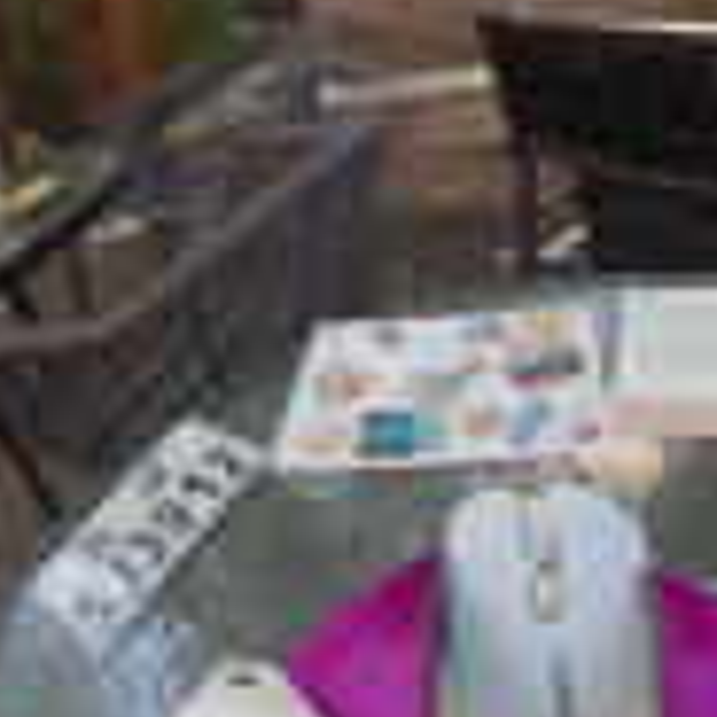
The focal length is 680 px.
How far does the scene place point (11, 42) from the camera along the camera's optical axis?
3.558m

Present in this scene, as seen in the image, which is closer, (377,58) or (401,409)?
(401,409)

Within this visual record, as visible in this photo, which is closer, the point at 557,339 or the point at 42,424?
the point at 557,339

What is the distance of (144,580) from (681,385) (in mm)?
327

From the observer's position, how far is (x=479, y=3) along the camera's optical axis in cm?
342.7

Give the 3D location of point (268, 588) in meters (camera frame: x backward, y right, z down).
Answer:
(-0.347, -0.052, 0.120)

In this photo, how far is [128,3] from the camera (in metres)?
2.870

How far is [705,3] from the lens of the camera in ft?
10.072

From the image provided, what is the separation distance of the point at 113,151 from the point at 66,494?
849 mm

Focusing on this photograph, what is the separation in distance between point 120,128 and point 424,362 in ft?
5.195

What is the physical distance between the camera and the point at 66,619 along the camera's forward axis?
353mm

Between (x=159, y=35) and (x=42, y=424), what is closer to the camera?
(x=42, y=424)

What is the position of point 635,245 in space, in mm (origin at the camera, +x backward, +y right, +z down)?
(-951, 409, -169)

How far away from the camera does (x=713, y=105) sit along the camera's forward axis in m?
0.710

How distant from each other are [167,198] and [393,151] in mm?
801

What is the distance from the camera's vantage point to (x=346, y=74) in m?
3.277

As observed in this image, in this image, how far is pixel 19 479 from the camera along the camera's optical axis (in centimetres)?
168.5
